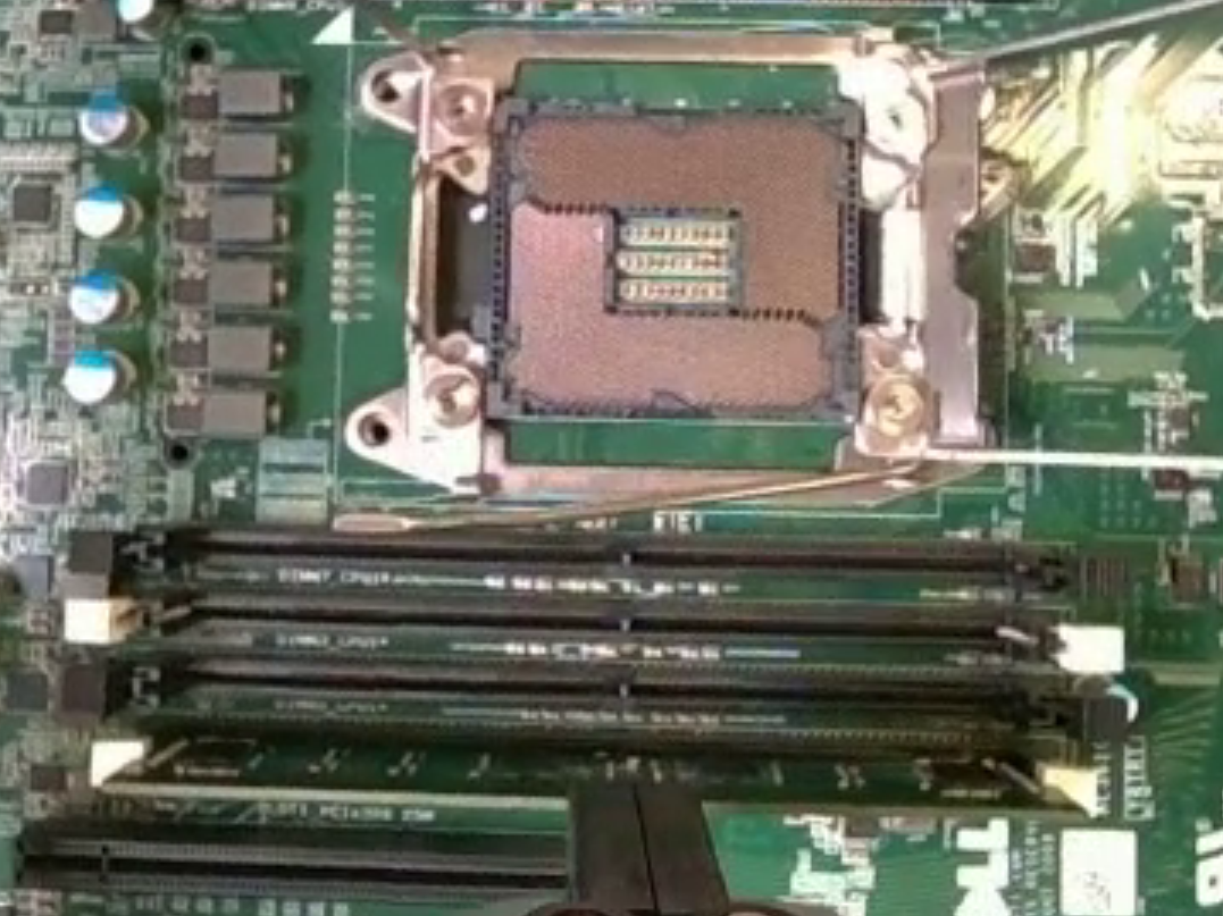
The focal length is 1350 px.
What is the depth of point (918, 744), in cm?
20.8
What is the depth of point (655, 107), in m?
0.220
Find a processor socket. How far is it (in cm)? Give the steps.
Pixel: (683, 246)
Opposite edges: (498, 259), (852, 267)
Span in pixels = sqrt((852 - 498)^2 + (267 - 259)^2) = 354 px
Physical span ≈ 5.7 cm
Distance from the camera = focal length * physical span / span in pixels = 1350 * 5.7 / 354 = 21.7 cm
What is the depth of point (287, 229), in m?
0.221
